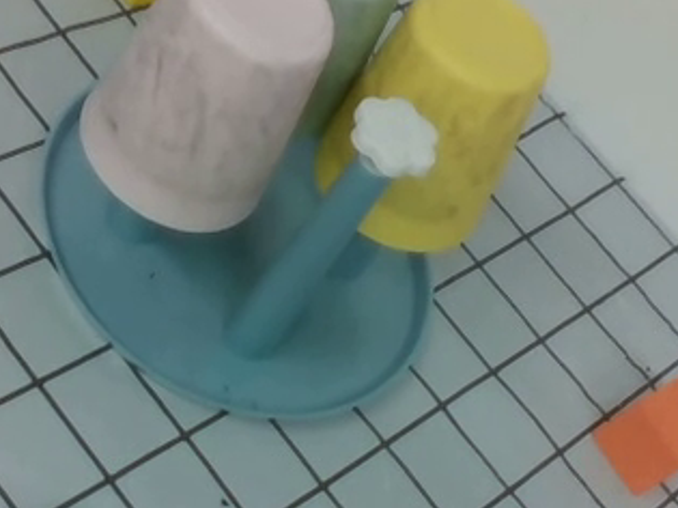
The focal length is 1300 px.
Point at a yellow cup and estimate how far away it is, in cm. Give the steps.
Location: (465, 54)
Edges: (361, 78), (511, 153)
Span in the image = √((511 - 361)² + (153 - 78)²) = 168 px
Real span ≈ 6.6 cm
Distance from the camera = focal length × real span / span in the image = 1300 × 6.6 / 168 = 51.1 cm
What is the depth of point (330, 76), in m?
0.52
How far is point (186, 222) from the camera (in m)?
0.52
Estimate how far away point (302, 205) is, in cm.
60.7
